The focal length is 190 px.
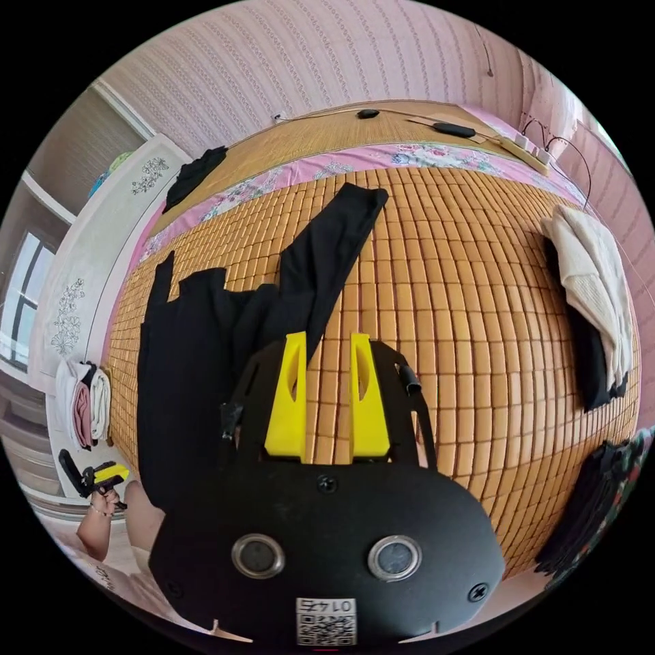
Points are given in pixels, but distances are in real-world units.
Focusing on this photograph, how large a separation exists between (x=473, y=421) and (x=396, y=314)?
15.7 centimetres

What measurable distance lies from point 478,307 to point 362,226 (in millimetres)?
206

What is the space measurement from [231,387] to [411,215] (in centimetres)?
39.1

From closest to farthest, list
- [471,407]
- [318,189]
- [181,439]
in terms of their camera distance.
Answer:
[471,407], [181,439], [318,189]

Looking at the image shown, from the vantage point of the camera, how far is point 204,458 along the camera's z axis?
234mm

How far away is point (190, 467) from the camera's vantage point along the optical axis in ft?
0.773

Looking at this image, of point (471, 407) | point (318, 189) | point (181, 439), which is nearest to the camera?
point (471, 407)

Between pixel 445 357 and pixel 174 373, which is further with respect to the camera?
pixel 174 373

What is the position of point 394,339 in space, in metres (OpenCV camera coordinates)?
(0.078, 0.005, 0.219)

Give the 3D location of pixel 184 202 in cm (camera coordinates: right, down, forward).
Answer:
(-70.7, -65.1, 64.6)

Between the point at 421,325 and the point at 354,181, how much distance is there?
33.3 cm

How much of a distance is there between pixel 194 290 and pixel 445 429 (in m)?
0.476

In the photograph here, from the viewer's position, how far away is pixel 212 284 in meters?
0.309

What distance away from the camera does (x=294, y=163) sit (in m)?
0.421

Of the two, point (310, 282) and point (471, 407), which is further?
point (310, 282)

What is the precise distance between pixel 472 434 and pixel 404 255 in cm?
24.5

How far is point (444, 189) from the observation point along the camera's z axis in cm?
25.9

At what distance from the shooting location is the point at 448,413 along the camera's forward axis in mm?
177

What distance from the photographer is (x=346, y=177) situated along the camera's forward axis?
334 millimetres

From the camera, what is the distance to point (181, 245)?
1.540 feet

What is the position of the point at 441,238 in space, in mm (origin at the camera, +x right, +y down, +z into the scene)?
(170, -144, 236)

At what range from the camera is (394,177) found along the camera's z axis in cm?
29.8

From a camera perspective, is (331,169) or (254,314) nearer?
(254,314)
